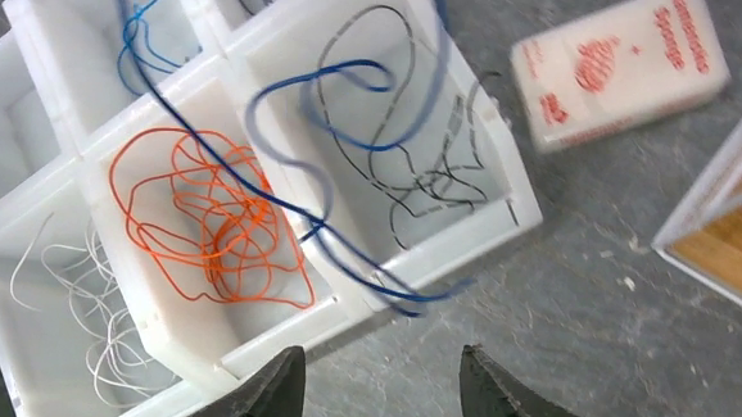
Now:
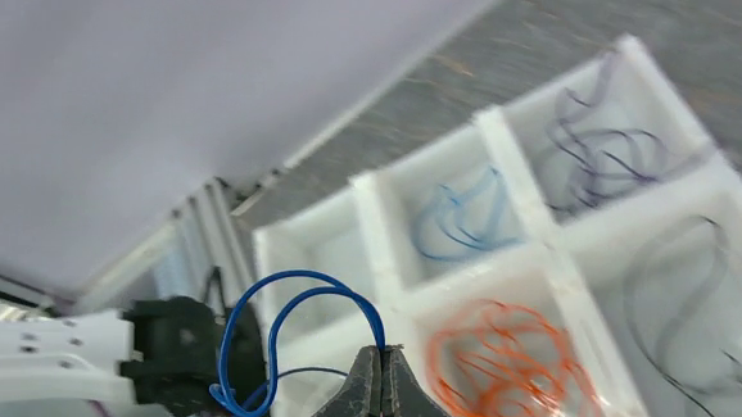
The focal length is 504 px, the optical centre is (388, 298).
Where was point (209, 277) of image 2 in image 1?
out of view
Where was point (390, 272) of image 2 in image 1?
[69, 114]
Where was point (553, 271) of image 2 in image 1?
[230, 84]
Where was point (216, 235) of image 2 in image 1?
out of view
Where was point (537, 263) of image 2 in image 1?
[214, 78]
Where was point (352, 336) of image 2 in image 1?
[42, 195]
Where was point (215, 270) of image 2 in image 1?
out of view
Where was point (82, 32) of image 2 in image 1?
out of view
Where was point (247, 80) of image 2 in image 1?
out of view
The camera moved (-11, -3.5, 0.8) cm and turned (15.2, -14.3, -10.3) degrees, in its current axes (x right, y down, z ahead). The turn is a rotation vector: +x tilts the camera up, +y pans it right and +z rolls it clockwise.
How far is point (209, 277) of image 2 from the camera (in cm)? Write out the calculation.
Same point in image 1: out of view, so can't triangulate
Estimated depth ≈ 59.3 cm
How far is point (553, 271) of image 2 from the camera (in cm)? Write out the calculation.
Same point in image 1: (230, 84)
Lens distortion: small
Without the rotation = (230, 84) rotated by (-15.2, 14.3, 10.3) degrees = (392, 223)
Disparity in x = 392 − 553 = -161 px
Pixels from centre = 392 − 388 = 4 px
Depth = (focal length × move right − pixels from centre × move ahead) ÷ disparity = (504 × (-11) − 4 × 0.8) ÷ (-161) = (-5544 − 3.2) ÷ (-161) = -5547.2 ÷ (-161) = 34.5 cm
